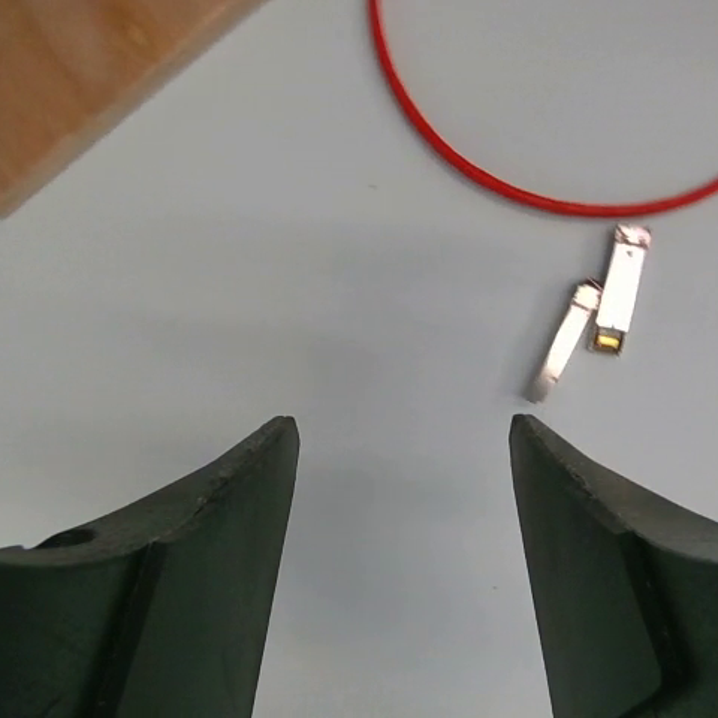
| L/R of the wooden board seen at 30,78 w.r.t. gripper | Left. |
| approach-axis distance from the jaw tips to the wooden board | 0.205 m. |
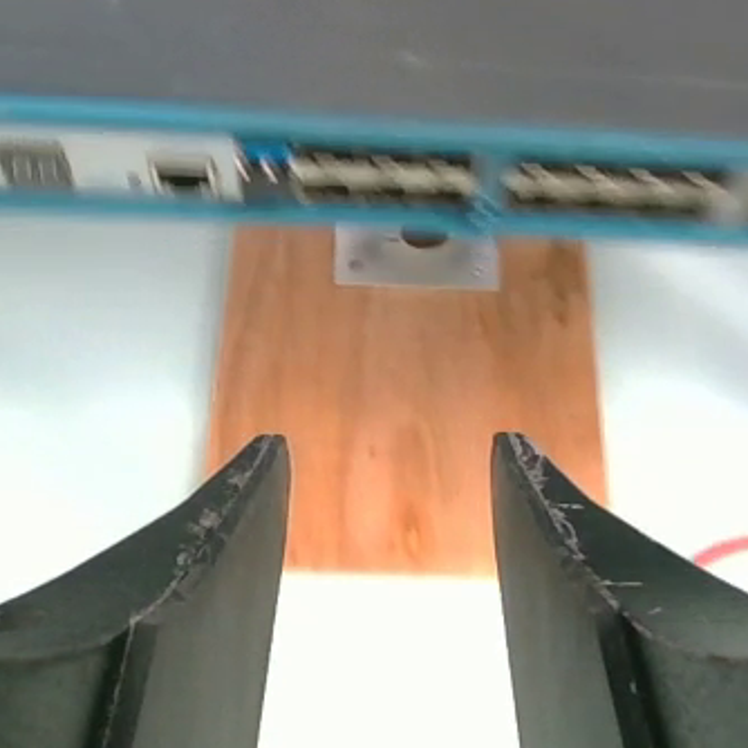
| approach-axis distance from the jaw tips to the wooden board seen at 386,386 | 0.226 m. |
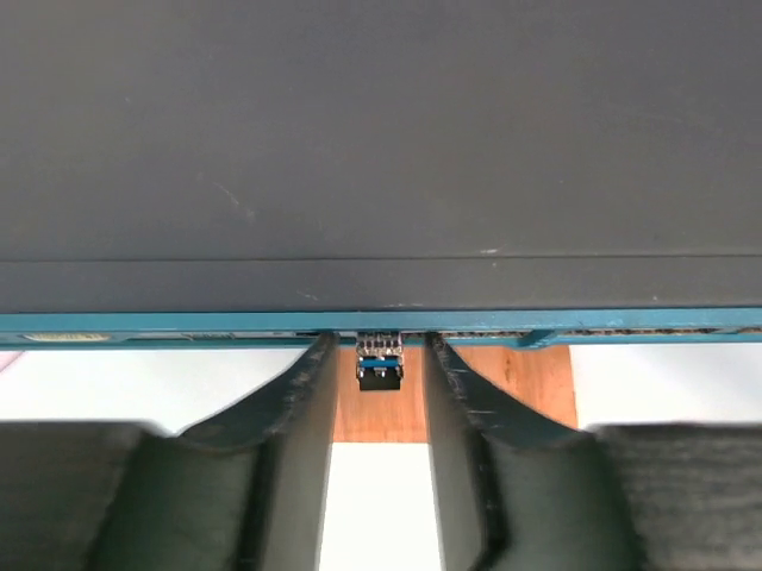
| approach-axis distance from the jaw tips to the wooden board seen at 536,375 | 0.128 m. |
